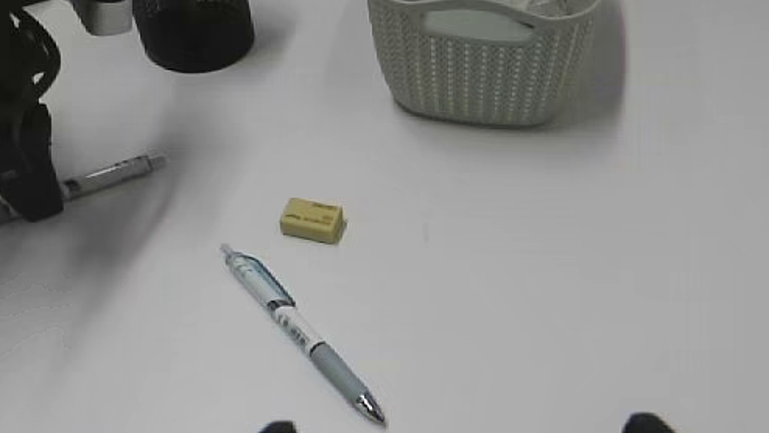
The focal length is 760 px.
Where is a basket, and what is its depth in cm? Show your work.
Pixel: (486, 59)
Endpoints: (375, 51), (586, 51)
Size in pixels = 586 - 375 = 211 px
True size ≈ 13.1 cm
Distance from the camera = focal length · true size / size in pixels = 760 · 13.1 / 211 = 47.2 cm
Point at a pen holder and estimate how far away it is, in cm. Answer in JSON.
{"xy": [190, 13], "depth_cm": 50.4}
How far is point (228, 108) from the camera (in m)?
0.511
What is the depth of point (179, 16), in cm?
50.3
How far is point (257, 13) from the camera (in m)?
0.576
